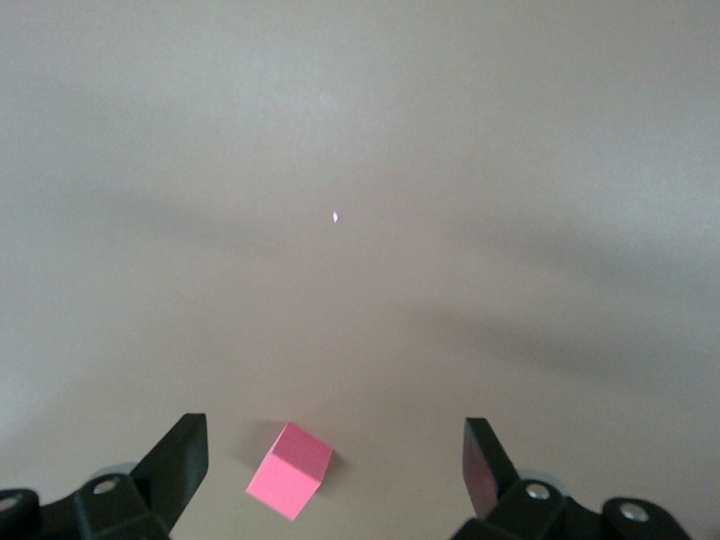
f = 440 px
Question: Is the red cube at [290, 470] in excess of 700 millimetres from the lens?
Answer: no

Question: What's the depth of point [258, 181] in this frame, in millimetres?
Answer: I'd estimate 429 millimetres.

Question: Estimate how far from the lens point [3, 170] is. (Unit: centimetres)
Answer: Somewhere near 46.0 centimetres.

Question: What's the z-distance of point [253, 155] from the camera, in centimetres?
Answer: Close to 42.3 centimetres.

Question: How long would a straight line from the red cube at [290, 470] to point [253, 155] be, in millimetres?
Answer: Looks like 318 millimetres.

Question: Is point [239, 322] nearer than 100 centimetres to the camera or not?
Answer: yes

